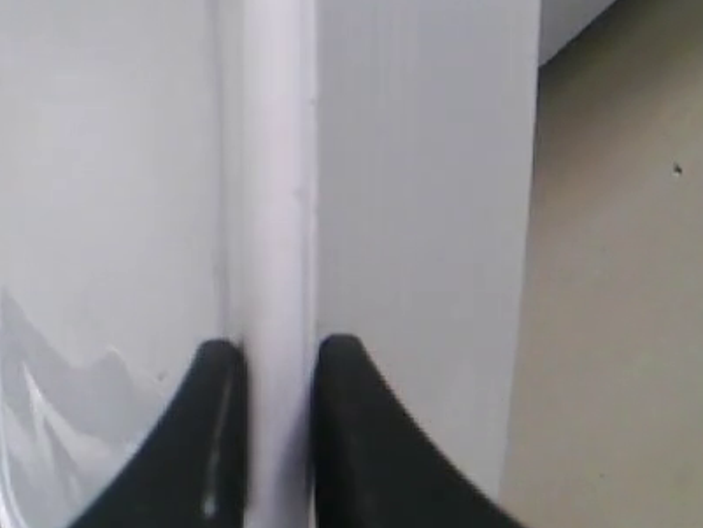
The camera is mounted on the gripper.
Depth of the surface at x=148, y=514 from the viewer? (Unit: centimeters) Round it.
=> 8 centimeters
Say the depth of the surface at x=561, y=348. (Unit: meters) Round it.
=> 0.34 meters
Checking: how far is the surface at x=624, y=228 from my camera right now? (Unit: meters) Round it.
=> 0.32 meters
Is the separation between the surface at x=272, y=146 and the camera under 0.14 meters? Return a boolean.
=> true
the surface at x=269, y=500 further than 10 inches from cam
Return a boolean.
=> false
